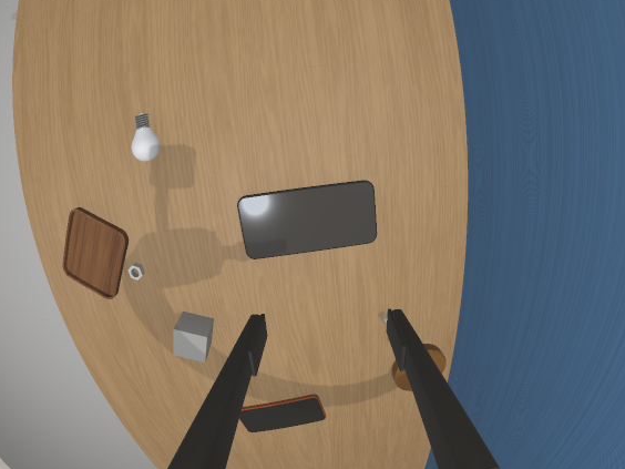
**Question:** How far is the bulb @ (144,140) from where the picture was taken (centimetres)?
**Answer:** 28.5cm

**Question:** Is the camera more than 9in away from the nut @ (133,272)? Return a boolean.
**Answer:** true

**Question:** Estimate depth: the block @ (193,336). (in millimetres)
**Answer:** 347mm

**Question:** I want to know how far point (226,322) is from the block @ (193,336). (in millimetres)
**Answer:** 57mm

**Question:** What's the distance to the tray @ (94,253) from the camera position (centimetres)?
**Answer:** 34.6cm

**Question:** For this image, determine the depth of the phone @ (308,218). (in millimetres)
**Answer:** 352mm

